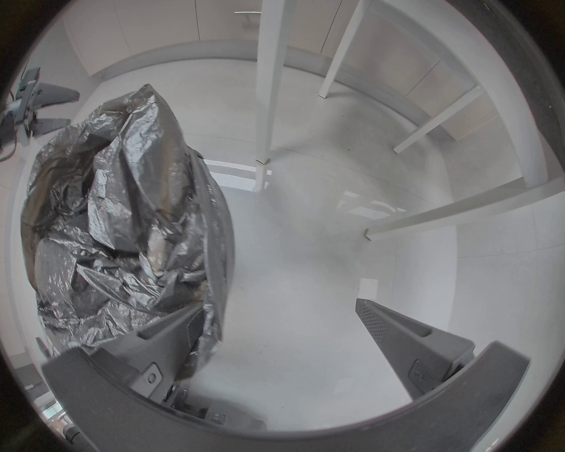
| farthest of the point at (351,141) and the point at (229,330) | the point at (351,141) |
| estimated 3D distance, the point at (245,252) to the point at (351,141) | 448 millimetres |
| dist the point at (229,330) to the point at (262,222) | 255 millimetres |
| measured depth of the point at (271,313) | 307 millimetres |
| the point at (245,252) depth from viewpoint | 316 millimetres |
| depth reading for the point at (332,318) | 328 millimetres |
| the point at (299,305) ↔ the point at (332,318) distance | 99 millimetres |
